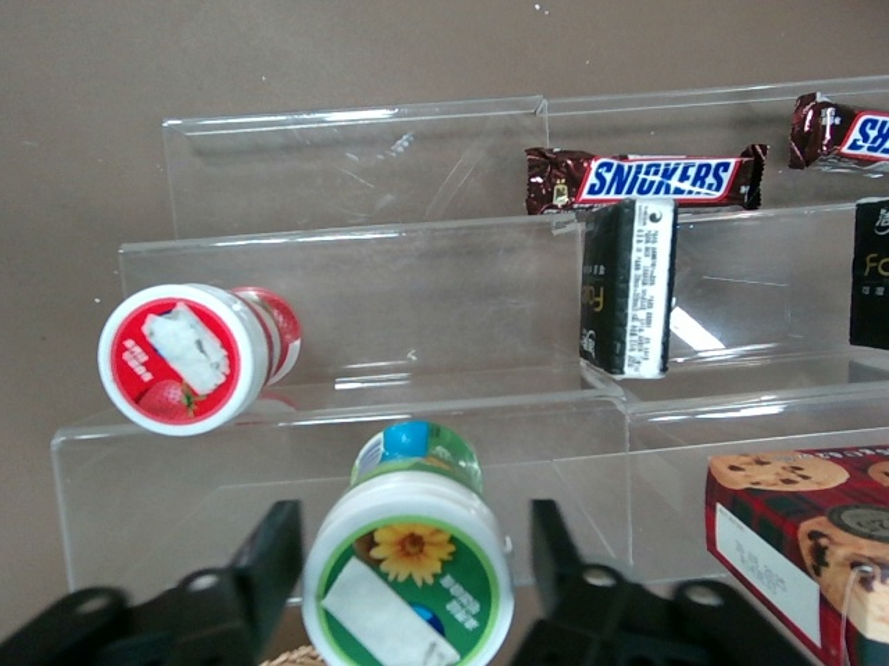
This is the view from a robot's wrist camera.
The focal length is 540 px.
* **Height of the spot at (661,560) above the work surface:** 15.0cm
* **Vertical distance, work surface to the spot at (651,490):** 14.8cm
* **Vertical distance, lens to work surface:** 36.1cm
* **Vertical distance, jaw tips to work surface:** 21.1cm
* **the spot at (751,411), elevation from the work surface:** 15.0cm
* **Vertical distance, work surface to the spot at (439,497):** 22.8cm
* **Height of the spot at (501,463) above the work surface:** 14.5cm
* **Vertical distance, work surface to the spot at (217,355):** 17.2cm
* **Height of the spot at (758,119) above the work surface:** 0.0cm
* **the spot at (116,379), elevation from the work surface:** 17.2cm
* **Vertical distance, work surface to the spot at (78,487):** 14.9cm
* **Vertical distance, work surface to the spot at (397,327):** 0.0cm
